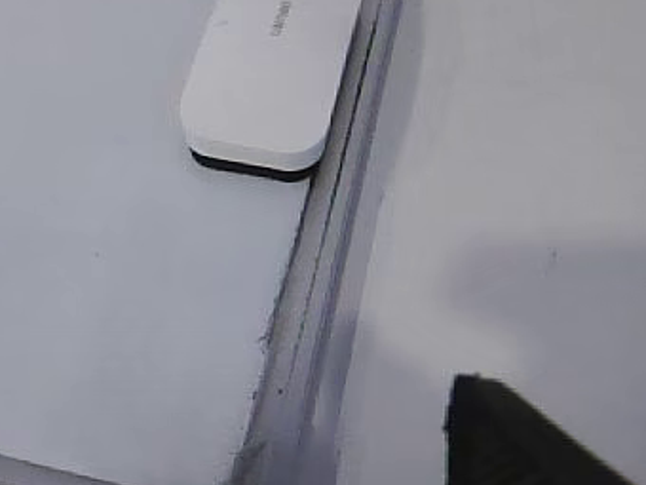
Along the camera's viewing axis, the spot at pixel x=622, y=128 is 16.8in out.
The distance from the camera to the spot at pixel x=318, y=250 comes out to 14.2in.
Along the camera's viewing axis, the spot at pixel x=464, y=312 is 14.4in out.
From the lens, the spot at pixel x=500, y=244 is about 15.2in away.
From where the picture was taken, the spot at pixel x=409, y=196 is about 15.6in away.
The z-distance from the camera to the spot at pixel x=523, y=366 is 13.9in.
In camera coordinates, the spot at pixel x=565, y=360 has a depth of 14.0in.
